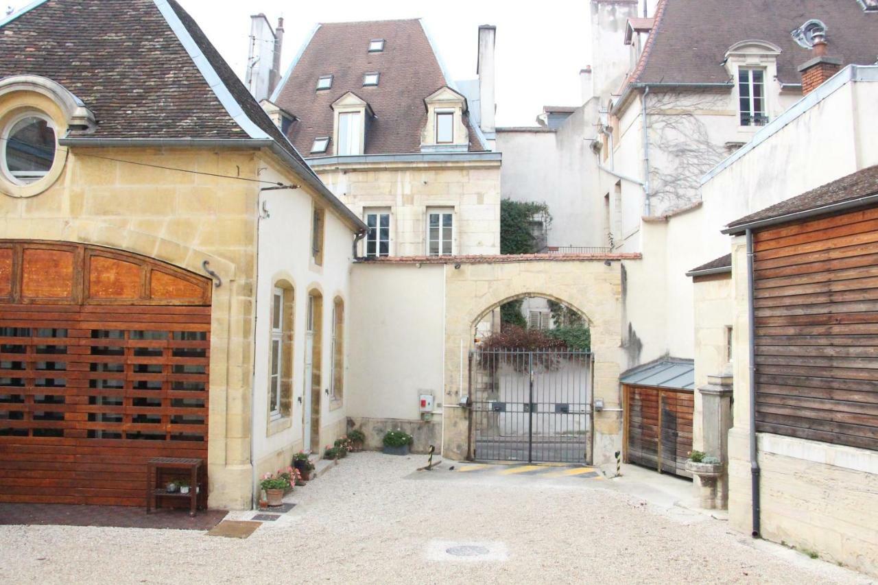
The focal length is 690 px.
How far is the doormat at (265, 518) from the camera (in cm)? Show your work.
Endpoints: (252, 517), (278, 518)
Physical size ≈ 29.4 cm
Size in the image = √((278 - 252)² + (518 - 517)²) = 26 px
Distance = focal length · physical size / size in the image = 690 · 29.4 / 26 = 780.2 cm
